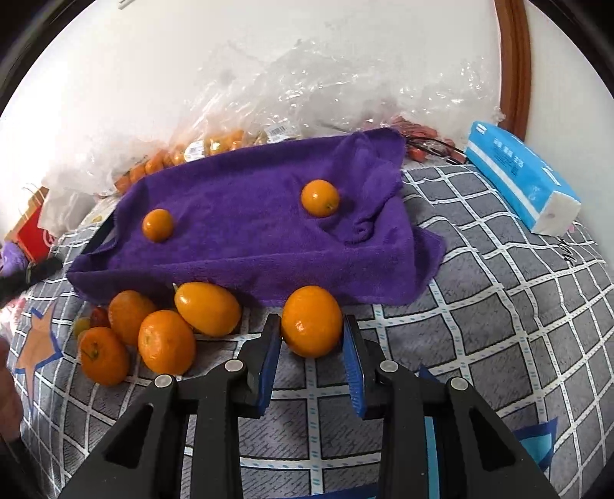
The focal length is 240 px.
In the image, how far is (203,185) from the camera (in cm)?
28.3

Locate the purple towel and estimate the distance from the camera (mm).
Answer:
(246, 238), 193 mm

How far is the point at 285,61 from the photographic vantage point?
263 mm

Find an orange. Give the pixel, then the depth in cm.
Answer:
(312, 325), 10.2 cm

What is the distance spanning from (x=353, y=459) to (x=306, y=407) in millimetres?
37

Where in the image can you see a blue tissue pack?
(522,180)

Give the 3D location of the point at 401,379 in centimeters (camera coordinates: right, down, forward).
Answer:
(2.9, 3.9, 6.6)

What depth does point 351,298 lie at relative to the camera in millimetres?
139

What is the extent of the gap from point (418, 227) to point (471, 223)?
0.060 meters

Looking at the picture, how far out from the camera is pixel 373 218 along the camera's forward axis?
17.6cm

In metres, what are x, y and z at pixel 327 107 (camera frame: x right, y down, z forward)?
(0.022, -0.210, 0.272)

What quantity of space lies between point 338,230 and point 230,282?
0.305ft

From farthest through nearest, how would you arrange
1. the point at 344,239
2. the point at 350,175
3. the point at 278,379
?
the point at 350,175 > the point at 344,239 > the point at 278,379

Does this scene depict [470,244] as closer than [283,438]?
No

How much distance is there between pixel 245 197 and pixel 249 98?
220 millimetres

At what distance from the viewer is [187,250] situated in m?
0.194

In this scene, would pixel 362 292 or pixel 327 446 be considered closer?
pixel 327 446

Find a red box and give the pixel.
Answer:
(27,230)

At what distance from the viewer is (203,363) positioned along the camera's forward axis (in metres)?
0.125

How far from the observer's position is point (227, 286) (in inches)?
5.36

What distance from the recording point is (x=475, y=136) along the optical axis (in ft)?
0.702

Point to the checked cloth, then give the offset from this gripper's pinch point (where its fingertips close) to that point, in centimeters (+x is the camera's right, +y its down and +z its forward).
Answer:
(499, 307), offset (11.5, -0.8, -1.9)
